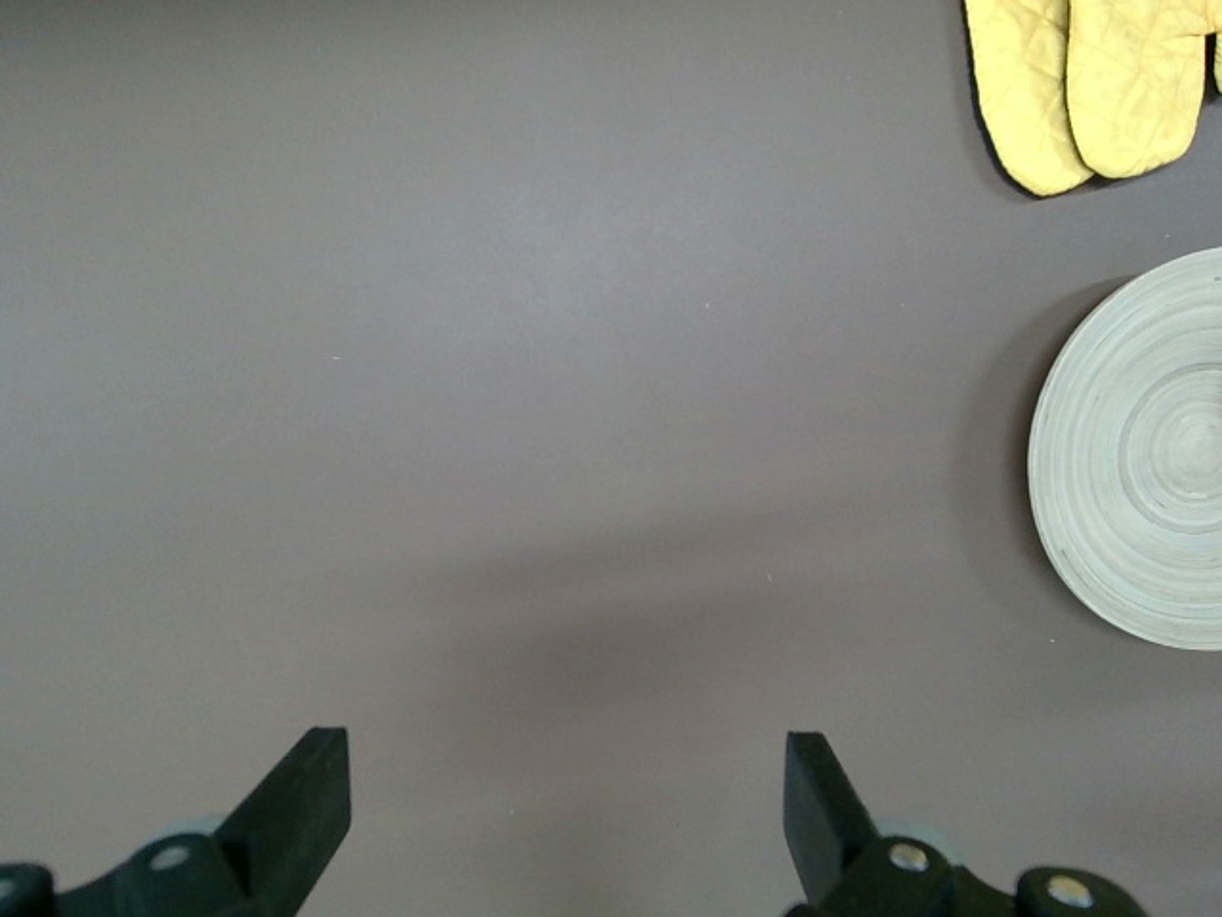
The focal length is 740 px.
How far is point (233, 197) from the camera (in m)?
0.534
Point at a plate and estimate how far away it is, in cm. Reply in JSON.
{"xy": [1127, 430], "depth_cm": 55.2}
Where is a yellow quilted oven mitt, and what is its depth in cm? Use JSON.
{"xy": [1016, 33], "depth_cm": 52.2}
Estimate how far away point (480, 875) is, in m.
0.604
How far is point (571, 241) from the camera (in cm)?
54.1
